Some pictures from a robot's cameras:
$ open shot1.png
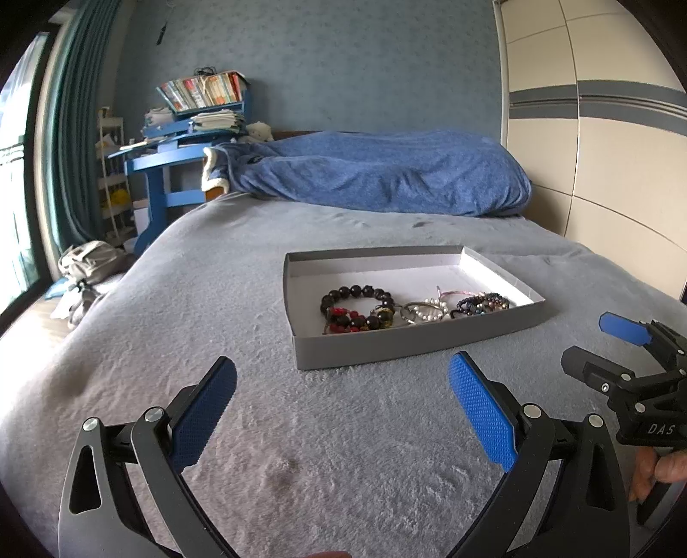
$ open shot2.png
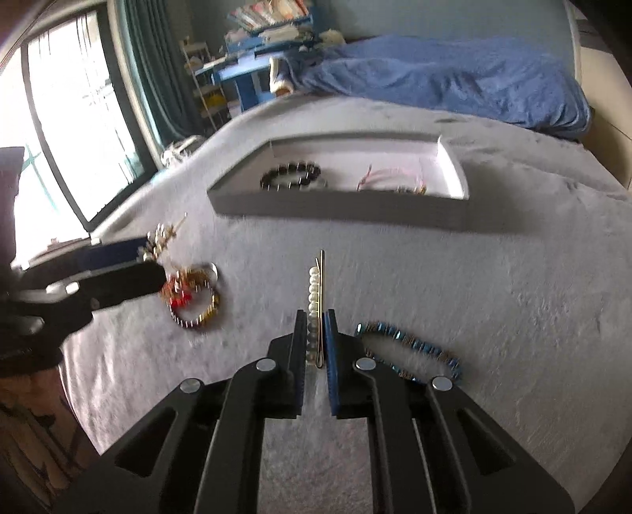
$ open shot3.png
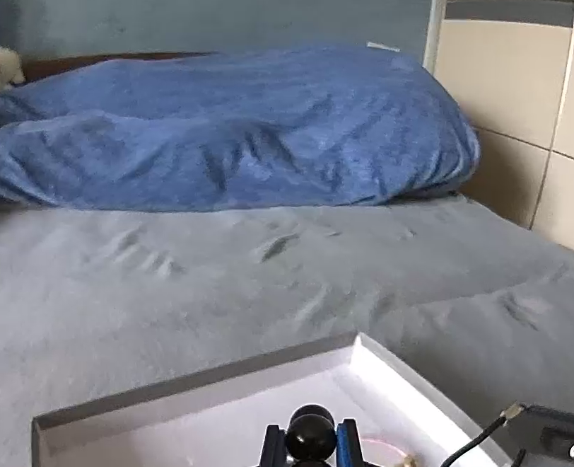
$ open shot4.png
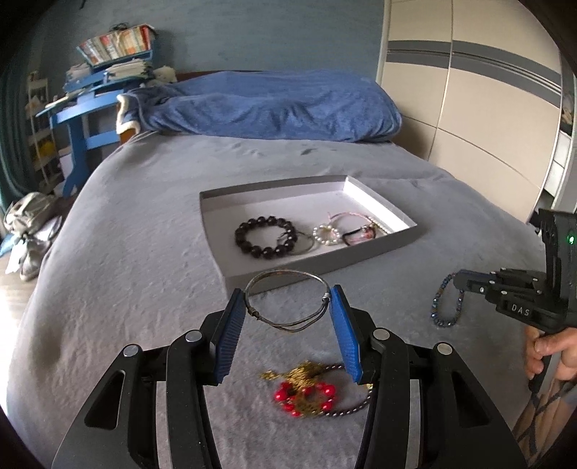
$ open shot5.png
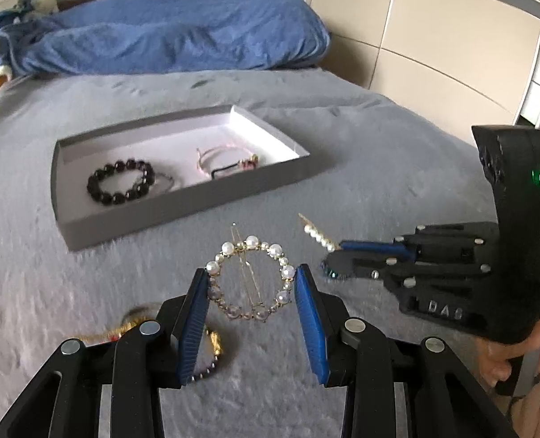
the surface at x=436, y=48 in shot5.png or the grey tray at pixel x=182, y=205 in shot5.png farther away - The surface at x=436, y=48 in shot5.png.
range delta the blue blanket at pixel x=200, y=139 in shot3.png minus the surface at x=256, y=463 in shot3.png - 64 centimetres.
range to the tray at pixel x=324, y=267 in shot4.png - 25 centimetres.
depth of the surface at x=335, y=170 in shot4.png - 57 centimetres.
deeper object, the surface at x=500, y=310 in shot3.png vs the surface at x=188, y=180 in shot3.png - The surface at x=188, y=180 in shot3.png.
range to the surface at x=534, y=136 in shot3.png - 145 centimetres.
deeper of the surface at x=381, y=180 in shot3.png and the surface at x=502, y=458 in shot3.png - The surface at x=381, y=180 in shot3.png.
